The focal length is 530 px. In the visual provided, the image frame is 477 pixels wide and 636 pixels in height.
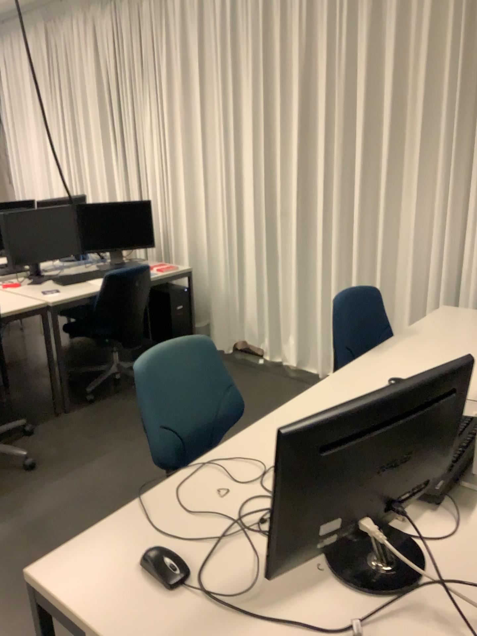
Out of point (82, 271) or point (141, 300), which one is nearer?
point (141, 300)

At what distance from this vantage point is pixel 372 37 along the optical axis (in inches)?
117

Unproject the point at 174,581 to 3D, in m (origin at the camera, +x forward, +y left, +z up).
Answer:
(1.02, 0.12, -0.52)

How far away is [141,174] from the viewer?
4414 mm

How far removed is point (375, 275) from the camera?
3.29 m

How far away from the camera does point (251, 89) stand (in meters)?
3.55

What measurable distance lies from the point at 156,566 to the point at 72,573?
0.57 feet

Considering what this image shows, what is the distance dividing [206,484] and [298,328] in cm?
252

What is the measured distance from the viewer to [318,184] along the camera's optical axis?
11.1 feet

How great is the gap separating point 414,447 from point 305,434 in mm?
323

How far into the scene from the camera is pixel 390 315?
3305 mm

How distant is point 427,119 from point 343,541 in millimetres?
2475

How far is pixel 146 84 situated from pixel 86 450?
282 cm

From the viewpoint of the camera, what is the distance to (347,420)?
35.0 inches

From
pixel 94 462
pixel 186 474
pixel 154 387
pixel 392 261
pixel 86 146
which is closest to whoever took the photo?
pixel 186 474

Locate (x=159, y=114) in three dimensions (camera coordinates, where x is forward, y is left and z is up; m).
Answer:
(4.17, 0.61, 1.54)

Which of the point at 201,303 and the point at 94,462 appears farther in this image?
the point at 201,303

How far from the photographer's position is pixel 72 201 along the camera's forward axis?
395 centimetres

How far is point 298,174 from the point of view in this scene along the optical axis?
11.4 ft

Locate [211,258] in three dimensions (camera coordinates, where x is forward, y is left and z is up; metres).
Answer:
(4.18, 0.21, 0.41)

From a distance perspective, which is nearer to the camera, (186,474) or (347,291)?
(186,474)

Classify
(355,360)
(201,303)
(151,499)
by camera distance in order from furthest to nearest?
(201,303) → (355,360) → (151,499)

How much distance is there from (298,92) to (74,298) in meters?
1.90
